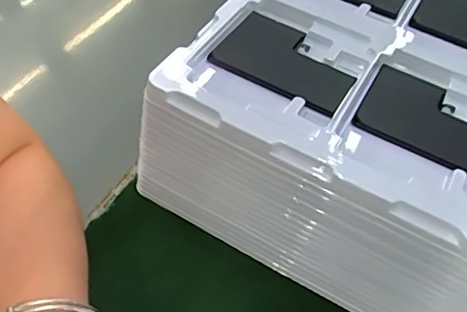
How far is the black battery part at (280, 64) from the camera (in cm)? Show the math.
Endpoints: (227, 35), (348, 90)
True size ≈ 8.9 cm
Apparent size = sqrt((348 - 227)^2 + (90 - 35)^2) = 133 px
Focal length ≈ 520 px
Depth = focal length * true size / apparent size = 520 * 8.9 / 133 = 34.8 cm
